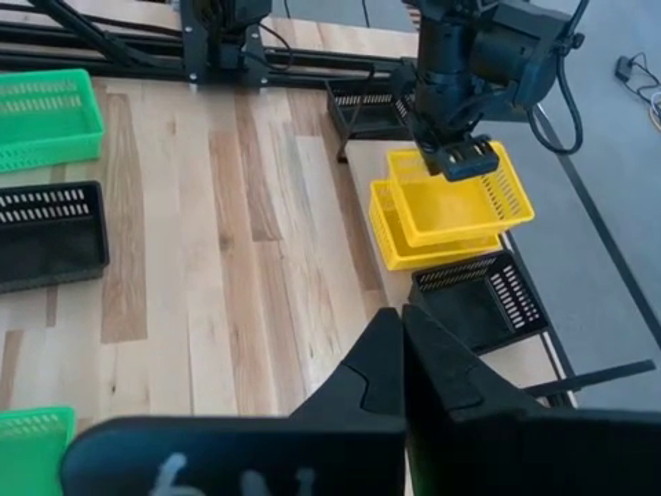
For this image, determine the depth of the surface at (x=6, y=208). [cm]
50.5

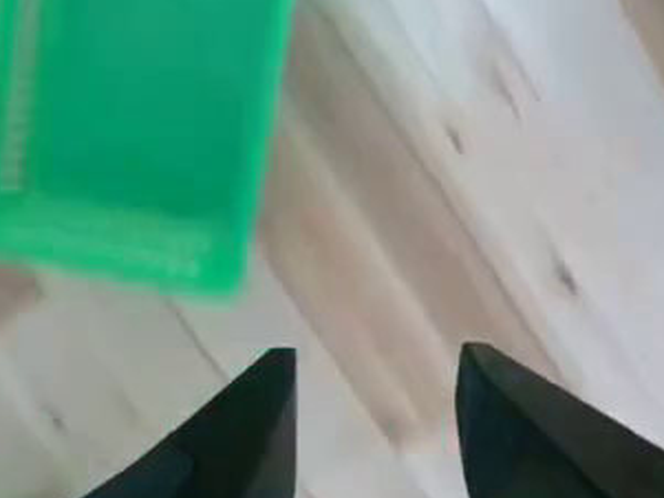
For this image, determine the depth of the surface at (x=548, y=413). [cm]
8.0

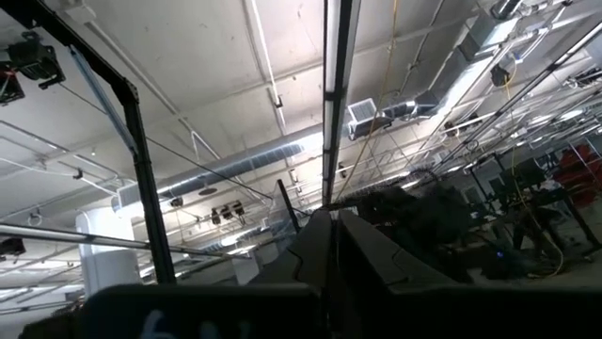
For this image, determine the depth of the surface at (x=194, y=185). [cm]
357.8

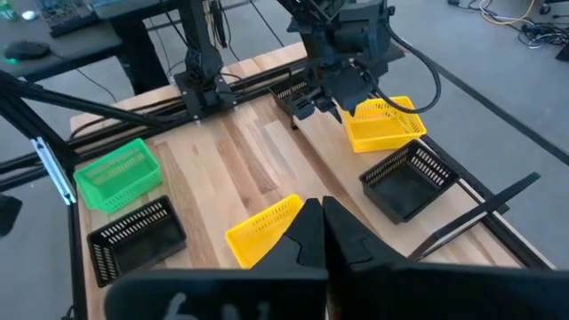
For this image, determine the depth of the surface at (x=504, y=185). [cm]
159.6

